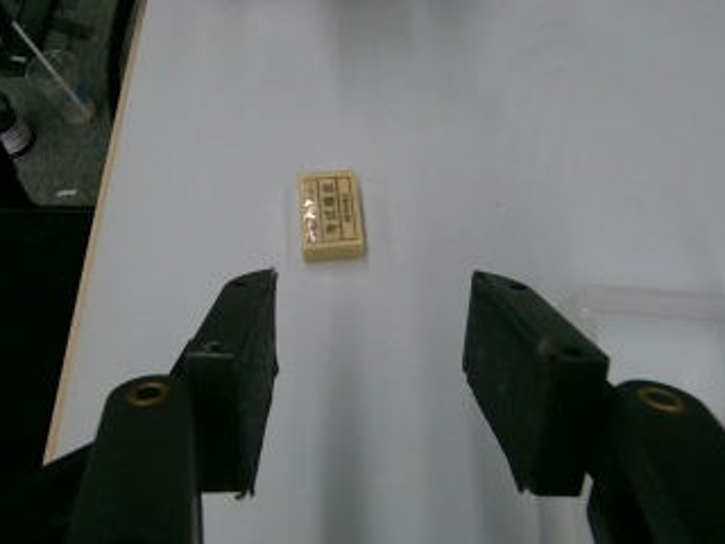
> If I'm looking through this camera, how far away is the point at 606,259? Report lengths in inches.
The camera is 7.9 in from the point at 606,259.
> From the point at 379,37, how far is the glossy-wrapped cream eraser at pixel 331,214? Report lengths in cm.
Approximately 10.7 cm.
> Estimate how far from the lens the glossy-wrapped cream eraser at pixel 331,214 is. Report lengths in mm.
Roughly 185 mm from the viewpoint.
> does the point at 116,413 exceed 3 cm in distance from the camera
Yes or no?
Yes
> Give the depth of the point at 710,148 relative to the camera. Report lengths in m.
The point at 710,148 sits about 0.225 m away.
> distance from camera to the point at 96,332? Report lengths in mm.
Somewhere near 173 mm.
